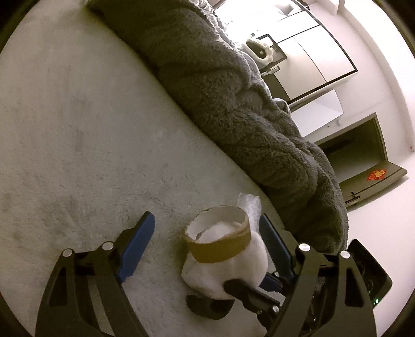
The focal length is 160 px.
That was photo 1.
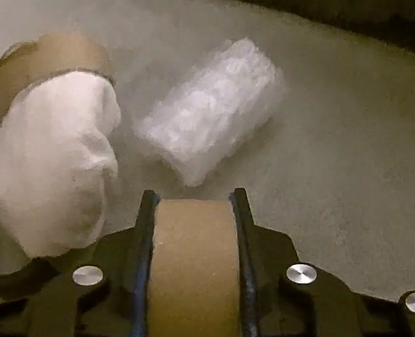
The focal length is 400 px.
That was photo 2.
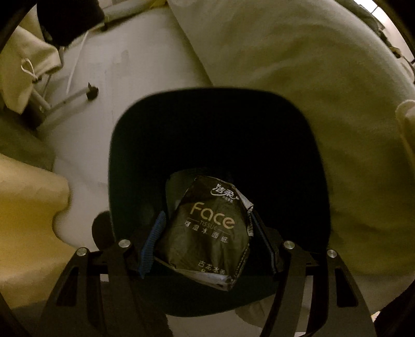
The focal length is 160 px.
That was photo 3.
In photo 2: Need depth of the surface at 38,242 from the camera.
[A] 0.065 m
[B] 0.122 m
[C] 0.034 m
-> B
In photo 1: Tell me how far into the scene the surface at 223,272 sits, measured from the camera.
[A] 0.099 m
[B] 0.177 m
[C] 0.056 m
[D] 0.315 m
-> A
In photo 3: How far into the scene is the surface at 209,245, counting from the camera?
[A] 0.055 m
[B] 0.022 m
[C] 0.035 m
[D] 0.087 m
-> D
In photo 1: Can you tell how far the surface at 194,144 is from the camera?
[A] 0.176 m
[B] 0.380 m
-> A
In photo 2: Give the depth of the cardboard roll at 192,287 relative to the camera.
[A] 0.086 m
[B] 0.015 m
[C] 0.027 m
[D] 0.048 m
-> A
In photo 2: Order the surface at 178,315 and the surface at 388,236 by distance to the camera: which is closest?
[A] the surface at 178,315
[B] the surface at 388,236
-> A
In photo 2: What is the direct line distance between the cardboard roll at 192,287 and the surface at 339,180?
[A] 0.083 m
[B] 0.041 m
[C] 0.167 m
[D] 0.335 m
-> A
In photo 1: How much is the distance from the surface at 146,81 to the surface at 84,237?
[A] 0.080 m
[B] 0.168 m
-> B
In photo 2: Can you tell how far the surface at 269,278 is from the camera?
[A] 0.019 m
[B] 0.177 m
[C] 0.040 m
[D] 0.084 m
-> D
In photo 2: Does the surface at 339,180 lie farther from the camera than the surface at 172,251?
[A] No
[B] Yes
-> B
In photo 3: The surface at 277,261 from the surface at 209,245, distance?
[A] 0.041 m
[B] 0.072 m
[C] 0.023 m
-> A
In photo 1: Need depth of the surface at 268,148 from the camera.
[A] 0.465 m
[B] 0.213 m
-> B
